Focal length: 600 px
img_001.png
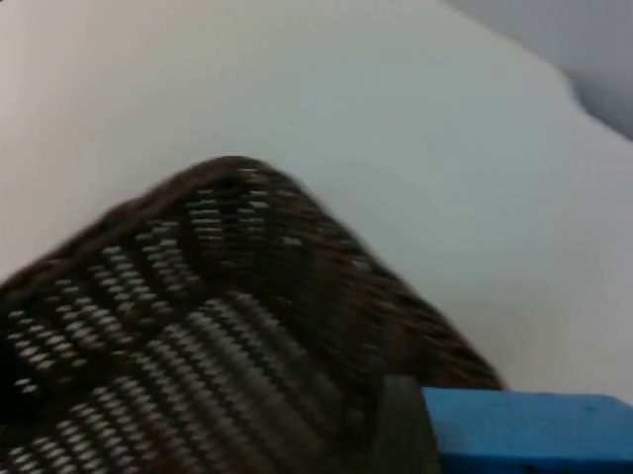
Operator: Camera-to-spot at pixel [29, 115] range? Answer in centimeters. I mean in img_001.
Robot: 54.0 cm.
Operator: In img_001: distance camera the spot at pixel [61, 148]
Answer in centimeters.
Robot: 52.2 cm.
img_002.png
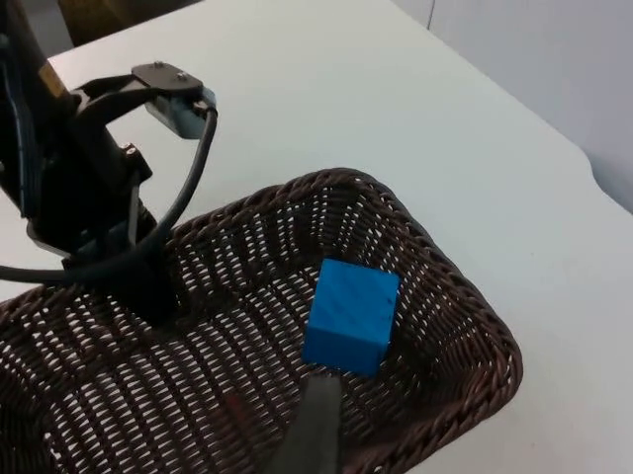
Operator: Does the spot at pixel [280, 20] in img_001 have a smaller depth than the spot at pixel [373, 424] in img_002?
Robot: No.
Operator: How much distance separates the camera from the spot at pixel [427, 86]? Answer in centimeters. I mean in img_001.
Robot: 53.8 cm.
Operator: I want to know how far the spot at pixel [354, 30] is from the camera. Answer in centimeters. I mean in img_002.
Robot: 79.1 cm.
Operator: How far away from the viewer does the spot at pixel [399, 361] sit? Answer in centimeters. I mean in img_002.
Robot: 48.7 cm.
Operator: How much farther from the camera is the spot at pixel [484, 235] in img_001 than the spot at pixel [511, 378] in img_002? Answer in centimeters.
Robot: 9.6 cm.
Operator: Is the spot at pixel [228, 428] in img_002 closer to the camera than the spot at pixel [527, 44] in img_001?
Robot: Yes.
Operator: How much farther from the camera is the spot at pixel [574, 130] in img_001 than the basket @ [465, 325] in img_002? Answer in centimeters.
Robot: 8.9 cm.
